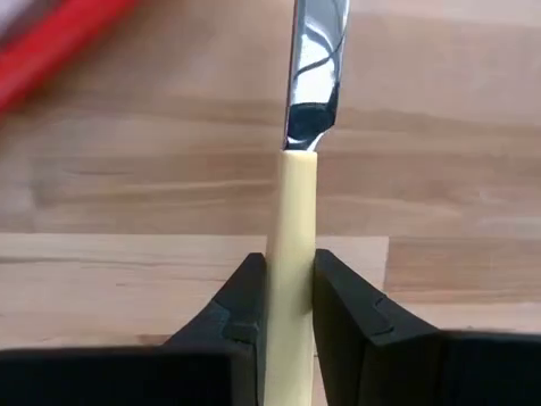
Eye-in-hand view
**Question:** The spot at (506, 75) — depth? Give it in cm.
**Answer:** 16.4 cm

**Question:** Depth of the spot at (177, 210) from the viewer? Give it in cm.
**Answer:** 14.5 cm

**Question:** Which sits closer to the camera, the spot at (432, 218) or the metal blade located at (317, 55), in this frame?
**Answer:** the metal blade located at (317, 55)

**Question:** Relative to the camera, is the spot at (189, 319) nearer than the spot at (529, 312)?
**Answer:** yes

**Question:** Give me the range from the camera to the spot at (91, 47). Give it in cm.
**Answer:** 12.6 cm

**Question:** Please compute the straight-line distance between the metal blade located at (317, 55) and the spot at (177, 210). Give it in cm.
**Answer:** 8.1 cm

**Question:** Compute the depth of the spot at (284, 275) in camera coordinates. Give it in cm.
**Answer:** 9.6 cm

